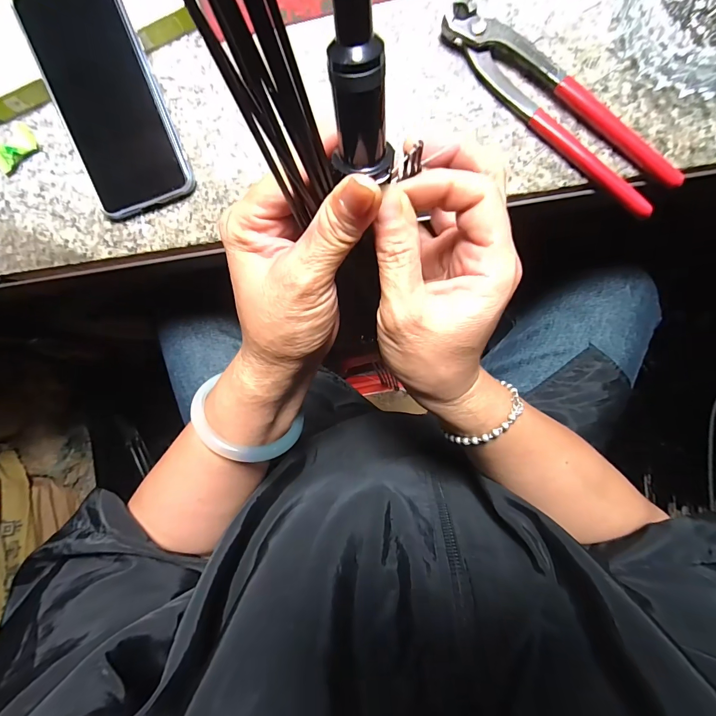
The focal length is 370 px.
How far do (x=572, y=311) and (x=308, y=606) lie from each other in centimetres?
39.7

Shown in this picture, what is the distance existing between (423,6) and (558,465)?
1.114ft

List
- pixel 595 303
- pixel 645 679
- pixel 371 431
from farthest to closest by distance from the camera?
1. pixel 595 303
2. pixel 371 431
3. pixel 645 679

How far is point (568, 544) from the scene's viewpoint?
20.0 cm

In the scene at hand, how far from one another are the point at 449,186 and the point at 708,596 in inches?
10.18

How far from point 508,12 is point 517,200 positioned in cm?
13.9

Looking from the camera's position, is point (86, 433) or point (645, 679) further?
point (86, 433)

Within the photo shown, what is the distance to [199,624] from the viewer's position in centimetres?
16.6

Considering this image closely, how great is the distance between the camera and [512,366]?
0.44 metres

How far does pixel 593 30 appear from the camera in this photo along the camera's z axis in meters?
0.27

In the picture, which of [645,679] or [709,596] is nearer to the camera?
[645,679]

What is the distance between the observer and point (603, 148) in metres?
0.27

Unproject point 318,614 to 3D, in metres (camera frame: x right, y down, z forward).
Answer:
(-0.019, 0.124, 0.179)

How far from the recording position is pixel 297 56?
0.901 ft

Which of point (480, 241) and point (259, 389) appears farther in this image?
point (259, 389)

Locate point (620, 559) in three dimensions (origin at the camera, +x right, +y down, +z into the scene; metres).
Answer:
(0.158, 0.121, 0.223)

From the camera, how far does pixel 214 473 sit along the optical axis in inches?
8.88

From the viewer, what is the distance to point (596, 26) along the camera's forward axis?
0.868 feet

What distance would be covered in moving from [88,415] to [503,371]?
118.2 cm

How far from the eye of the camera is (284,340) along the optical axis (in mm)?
173

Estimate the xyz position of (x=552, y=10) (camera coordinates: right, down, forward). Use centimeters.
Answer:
(14.2, -25.3, 26.5)

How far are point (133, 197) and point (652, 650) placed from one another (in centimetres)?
39.7

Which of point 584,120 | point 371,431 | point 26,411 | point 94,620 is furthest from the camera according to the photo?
point 26,411
